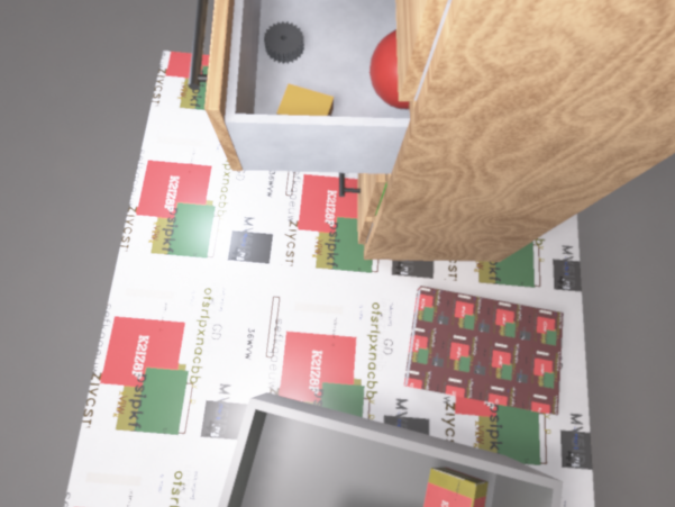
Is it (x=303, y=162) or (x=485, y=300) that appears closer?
(x=303, y=162)

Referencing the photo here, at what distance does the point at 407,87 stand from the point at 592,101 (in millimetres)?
131

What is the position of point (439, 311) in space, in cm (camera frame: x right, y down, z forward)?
(16.2, 9.2, 70.2)

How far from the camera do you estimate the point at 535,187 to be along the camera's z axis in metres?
0.456

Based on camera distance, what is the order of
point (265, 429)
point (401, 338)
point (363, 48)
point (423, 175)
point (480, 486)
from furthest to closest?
point (401, 338), point (265, 429), point (480, 486), point (363, 48), point (423, 175)

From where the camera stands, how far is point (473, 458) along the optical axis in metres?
0.519

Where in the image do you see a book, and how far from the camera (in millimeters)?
(485, 350), 689 millimeters

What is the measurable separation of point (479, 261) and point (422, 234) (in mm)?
194

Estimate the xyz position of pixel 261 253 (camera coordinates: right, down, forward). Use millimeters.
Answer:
(-129, 0, 749)

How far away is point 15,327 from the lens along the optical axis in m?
1.544

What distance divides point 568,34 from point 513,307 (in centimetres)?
52.5

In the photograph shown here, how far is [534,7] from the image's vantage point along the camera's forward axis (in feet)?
0.765

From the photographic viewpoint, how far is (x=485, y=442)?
0.684m

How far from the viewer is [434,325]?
0.696m

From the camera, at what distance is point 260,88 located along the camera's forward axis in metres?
0.503

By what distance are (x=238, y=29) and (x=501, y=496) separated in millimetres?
682

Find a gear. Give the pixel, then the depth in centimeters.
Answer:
(284, 42), 50.2 centimeters

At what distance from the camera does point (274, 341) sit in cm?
71.2
